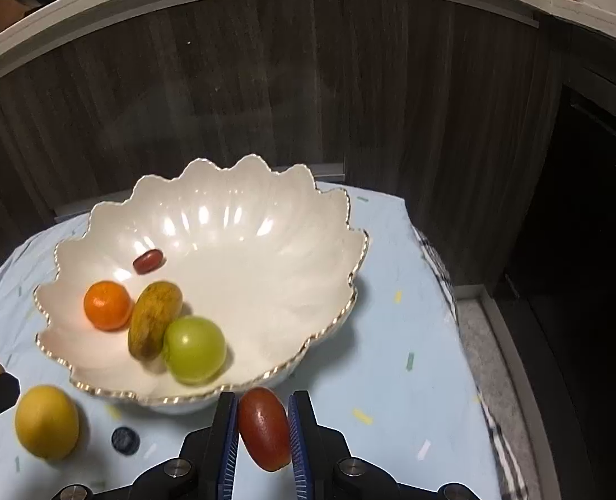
Q: Check whether the distance from the camera to the tablecloth at (398,402) is below 43 centimetres. Yes or no?
A: yes
Q: Check whether the distance from the camera to pixel (254,415) is below 4 centimetres. Yes or no?
A: no
Q: Check whether the distance from the camera to pixel (420,71) is below 100 centimetres. Yes or no?
A: yes
Q: Check whether the distance from the camera to the red oval fruit at (265,430) is below 20 centimetres. Yes or no?
A: yes
Q: Check whether the distance from the camera to pixel (47,367) is below 10 centimetres. Yes or no?
A: no
Q: Check whether the distance from the camera to pixel (116,440) is below 50 centimetres. Yes or no?
A: yes
Q: Depth reading at pixel (373,85)? Answer in a sentence.
A: Measured from the camera, pixel (373,85) is 50.3 centimetres away.
Q: Which sits closer to the camera, pixel (504,227) or pixel (9,437), in this frame? Answer in a sentence.
A: The nearer to the camera, of pixel (504,227) and pixel (9,437), is pixel (9,437).
